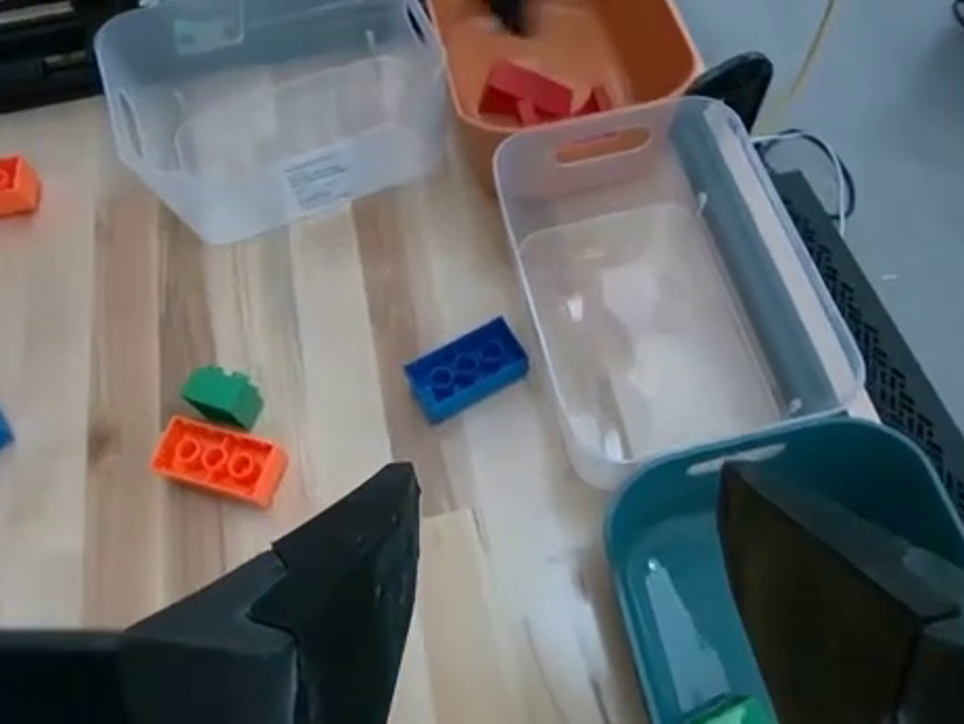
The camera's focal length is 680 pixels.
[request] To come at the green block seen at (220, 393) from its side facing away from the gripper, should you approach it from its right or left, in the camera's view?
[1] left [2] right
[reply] 1
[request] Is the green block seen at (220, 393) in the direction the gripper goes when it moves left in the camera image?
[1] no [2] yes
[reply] 2
